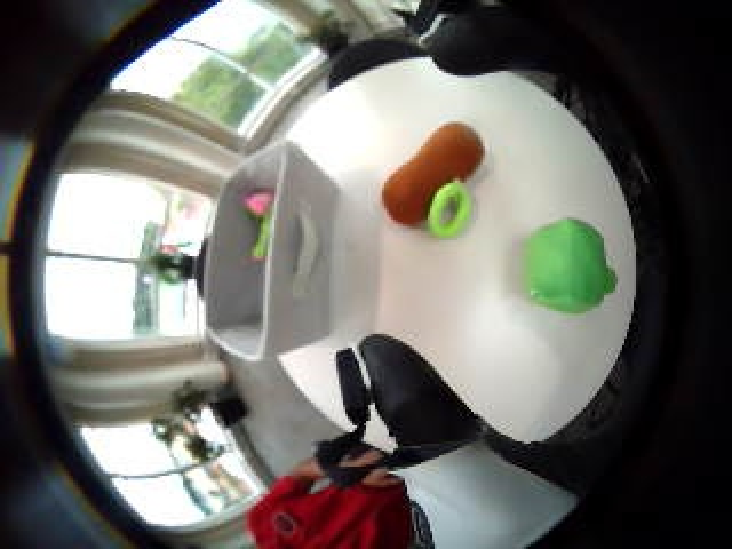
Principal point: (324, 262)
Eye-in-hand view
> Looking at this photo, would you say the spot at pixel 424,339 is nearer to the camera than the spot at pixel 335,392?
Yes
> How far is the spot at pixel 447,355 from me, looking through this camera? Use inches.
Approximately 8 inches
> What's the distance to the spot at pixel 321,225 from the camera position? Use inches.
Approximately 13 inches
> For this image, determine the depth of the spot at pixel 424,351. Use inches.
Approximately 9 inches
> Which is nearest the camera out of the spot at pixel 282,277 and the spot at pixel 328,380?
The spot at pixel 282,277
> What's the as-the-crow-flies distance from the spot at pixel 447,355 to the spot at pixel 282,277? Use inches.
Approximately 11 inches
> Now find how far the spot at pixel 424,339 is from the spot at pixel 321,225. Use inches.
Approximately 10 inches
